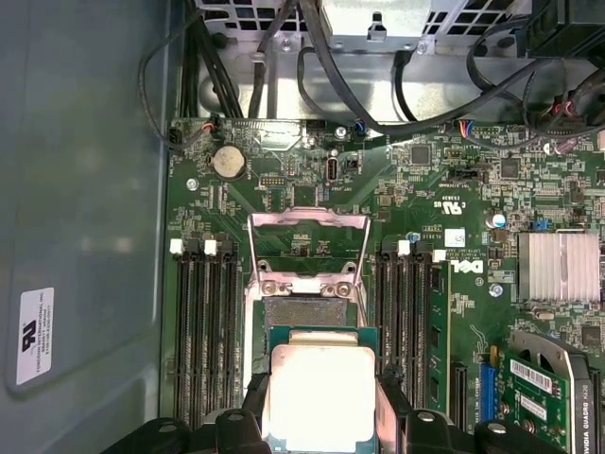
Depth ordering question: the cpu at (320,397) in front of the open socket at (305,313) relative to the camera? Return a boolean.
true
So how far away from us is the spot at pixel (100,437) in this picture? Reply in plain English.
Seen from the camera, the spot at pixel (100,437) lies at a depth of 6.8 inches.
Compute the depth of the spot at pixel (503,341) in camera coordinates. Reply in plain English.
The camera depth at the spot at pixel (503,341) is 9.3 inches.
